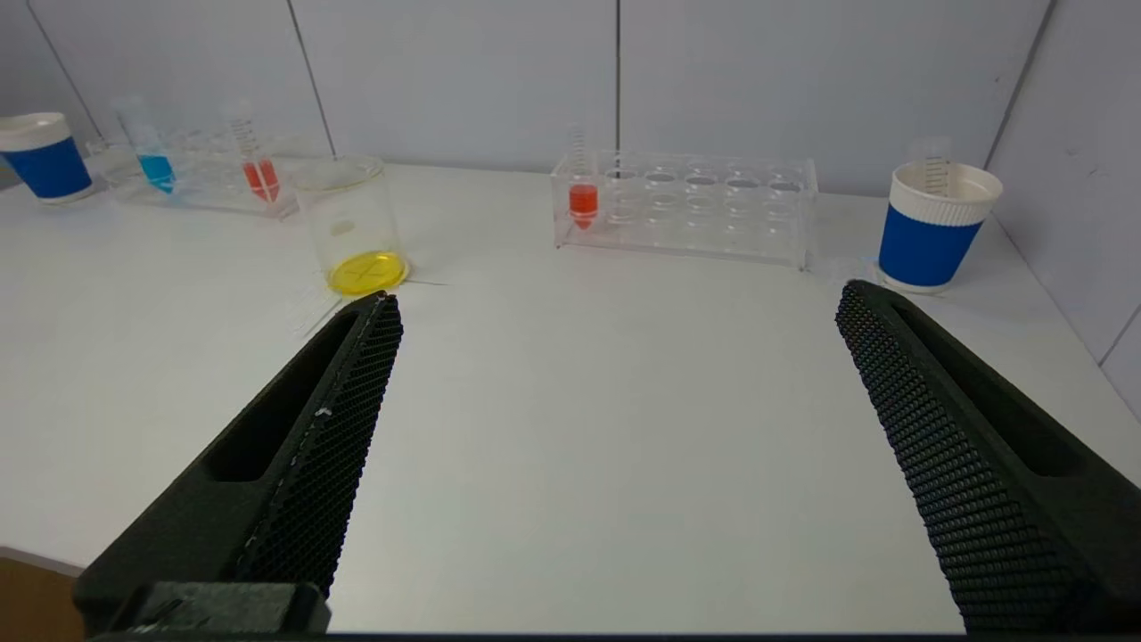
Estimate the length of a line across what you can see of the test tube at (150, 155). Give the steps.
Real size ≈ 11.6 cm
Edges: (126, 98), (167, 194)
Size in pixels = √((167 − 126)² + (194 − 98)²) = 104 px
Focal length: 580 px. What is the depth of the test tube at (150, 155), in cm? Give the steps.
Depth = focal length × real size / size in pixels = 580 × 11.6 / 104 = 64.7 cm
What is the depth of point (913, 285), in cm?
48.5
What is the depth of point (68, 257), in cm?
60.0
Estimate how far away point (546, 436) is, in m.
0.380
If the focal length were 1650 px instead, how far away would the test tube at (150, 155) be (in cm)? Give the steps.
Depth = focal length × real size / size in pixels = 1650 × 11.6 / 104 = 184.0 cm
